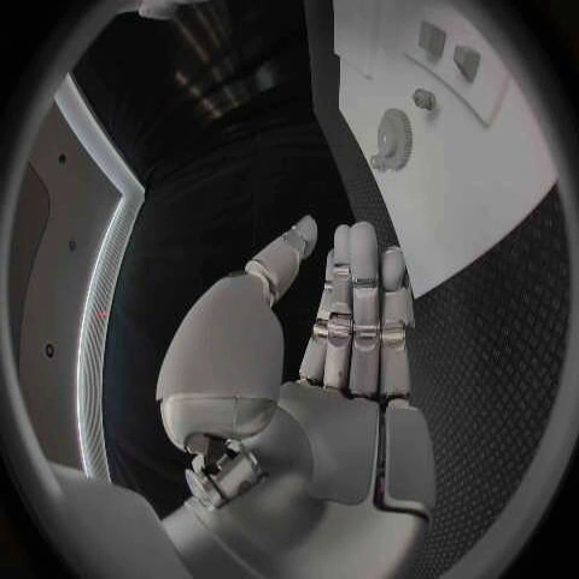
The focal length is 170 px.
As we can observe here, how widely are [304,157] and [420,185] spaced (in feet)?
3.221

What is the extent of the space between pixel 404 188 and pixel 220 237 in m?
0.965

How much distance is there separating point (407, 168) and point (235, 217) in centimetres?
94.6

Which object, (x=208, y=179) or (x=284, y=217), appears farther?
(x=208, y=179)

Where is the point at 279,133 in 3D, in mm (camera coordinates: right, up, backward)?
(-92, 927, -1005)

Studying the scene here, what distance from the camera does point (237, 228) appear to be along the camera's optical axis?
2.982ft

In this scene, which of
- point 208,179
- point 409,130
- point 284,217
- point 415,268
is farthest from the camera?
point 208,179

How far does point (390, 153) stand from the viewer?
0.471 ft

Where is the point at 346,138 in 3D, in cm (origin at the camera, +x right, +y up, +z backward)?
(11.6, 25.8, -28.1)

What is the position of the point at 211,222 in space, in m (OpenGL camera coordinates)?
(-0.517, 0.354, -0.963)

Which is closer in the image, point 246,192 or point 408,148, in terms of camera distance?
point 408,148

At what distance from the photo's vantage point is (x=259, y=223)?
2.897 ft

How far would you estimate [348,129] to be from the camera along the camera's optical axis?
0.859ft

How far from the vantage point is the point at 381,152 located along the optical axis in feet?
0.509

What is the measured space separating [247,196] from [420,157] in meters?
0.987

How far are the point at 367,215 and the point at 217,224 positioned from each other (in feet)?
3.039

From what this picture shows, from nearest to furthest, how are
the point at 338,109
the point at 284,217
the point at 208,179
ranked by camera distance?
the point at 338,109
the point at 284,217
the point at 208,179

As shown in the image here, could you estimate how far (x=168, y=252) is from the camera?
100.2 centimetres

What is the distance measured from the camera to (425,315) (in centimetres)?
16.4

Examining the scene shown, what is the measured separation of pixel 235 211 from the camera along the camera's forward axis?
0.937 metres

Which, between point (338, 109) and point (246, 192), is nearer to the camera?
point (338, 109)

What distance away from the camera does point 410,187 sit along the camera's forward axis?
147 mm

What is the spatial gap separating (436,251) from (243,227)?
91.9cm
